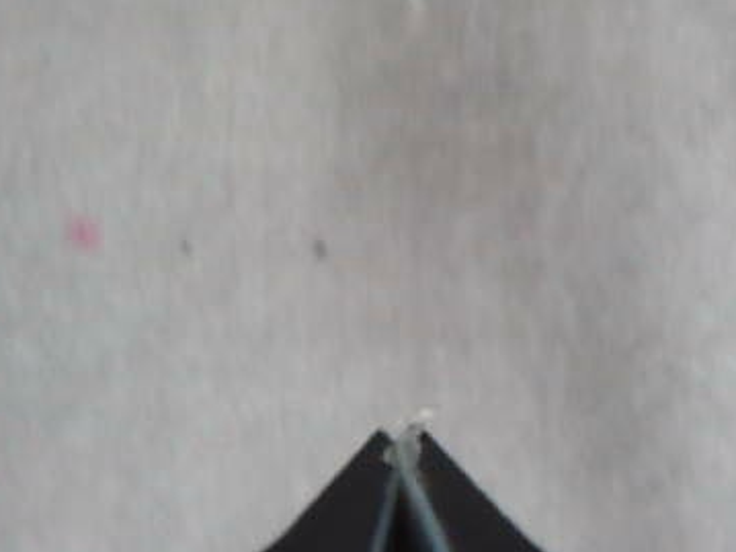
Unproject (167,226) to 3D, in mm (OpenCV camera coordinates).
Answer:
(-77, -19, 359)

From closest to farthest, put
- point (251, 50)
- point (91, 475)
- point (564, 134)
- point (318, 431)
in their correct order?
point (91, 475) → point (318, 431) → point (251, 50) → point (564, 134)

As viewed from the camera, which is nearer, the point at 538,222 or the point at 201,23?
the point at 201,23

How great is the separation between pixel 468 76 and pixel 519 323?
0.112m

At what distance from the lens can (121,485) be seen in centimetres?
33.6

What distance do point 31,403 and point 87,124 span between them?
106 millimetres

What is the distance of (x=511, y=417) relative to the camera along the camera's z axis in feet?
1.258

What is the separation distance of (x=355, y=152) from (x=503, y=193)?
0.068 meters

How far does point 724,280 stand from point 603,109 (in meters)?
0.099

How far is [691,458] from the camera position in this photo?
1.329ft

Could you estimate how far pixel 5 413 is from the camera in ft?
1.084

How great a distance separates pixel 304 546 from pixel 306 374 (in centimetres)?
27.0

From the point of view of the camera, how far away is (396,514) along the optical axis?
4.39 inches

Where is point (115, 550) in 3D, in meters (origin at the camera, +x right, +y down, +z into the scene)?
(-0.088, 0.097, 0.331)

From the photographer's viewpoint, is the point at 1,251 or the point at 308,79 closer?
the point at 1,251

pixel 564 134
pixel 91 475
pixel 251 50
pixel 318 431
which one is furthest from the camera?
pixel 564 134

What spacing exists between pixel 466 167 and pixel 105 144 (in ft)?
0.489

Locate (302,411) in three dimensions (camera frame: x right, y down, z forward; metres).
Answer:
(-0.025, 0.052, 0.360)

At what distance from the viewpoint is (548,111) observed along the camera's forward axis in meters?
0.418

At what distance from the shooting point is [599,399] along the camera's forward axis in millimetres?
397

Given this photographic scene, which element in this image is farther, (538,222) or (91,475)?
(538,222)

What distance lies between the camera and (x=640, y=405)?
1.320ft

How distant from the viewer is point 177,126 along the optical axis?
1.208ft
